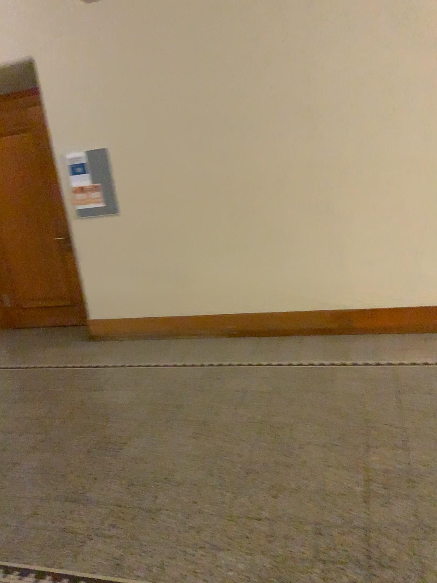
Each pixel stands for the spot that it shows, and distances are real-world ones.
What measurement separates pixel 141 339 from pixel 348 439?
8.31ft

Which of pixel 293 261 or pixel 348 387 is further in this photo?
pixel 293 261

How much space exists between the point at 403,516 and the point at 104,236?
11.5 feet

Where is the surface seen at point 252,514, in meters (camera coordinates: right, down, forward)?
(0.16, 1.05, 2.20)

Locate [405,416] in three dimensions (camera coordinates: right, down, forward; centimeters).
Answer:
(109, 77, 281)

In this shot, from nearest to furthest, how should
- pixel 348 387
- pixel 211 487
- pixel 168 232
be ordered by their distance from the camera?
1. pixel 211 487
2. pixel 348 387
3. pixel 168 232

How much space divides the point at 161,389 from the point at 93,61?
2.88 meters

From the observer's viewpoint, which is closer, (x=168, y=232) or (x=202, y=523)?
(x=202, y=523)

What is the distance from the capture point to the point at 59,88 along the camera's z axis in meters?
4.40

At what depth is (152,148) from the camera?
4.27 m

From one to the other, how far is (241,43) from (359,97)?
1030 mm

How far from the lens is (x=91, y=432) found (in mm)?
3113

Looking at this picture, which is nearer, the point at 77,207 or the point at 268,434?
the point at 268,434

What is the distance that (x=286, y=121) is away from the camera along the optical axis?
3873 millimetres

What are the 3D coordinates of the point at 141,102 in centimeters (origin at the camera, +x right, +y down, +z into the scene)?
(-66, -158, 419)

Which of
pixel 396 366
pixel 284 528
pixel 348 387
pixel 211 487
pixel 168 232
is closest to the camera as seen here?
pixel 284 528

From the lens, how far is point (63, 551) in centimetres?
212

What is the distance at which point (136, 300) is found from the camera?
474 cm

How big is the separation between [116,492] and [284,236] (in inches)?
97.4

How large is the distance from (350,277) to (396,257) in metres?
0.40

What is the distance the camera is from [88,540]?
7.15 feet

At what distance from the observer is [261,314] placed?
14.4 feet

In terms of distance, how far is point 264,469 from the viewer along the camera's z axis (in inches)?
99.1
